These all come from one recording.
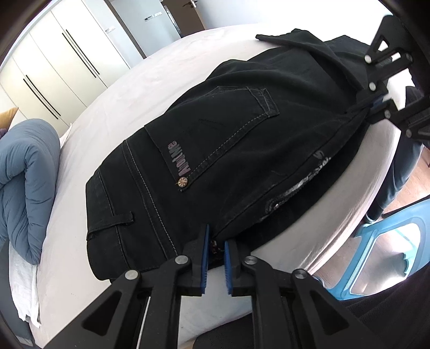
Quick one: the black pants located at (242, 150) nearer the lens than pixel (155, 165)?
yes

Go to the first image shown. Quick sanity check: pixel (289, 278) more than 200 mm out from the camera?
no

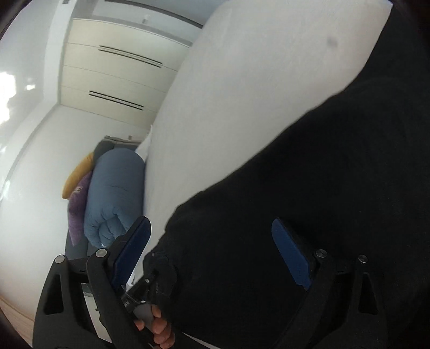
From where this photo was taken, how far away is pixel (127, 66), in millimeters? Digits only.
1944

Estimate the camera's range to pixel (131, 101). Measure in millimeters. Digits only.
2488

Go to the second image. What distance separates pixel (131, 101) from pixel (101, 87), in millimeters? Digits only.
638

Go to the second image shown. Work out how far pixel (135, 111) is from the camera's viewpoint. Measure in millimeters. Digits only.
2676

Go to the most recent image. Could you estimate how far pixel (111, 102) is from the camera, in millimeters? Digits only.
2379

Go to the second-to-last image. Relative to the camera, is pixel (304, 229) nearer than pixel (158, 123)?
yes

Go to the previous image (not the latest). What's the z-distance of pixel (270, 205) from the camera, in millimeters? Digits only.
120

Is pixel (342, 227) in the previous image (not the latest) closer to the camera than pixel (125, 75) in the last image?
yes

